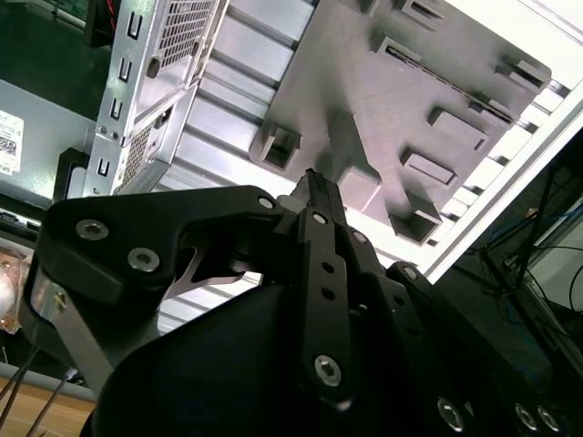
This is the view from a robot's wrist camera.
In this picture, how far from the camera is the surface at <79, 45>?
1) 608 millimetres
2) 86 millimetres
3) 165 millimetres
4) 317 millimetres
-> 4
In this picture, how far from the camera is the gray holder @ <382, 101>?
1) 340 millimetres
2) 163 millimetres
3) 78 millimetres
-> 1
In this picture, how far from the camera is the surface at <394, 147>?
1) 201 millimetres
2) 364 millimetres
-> 2
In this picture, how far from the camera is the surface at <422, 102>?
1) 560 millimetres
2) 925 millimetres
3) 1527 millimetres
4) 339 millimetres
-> 4
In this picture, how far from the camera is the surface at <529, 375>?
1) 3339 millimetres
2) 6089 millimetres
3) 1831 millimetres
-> 3
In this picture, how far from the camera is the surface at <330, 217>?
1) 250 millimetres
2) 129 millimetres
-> 2
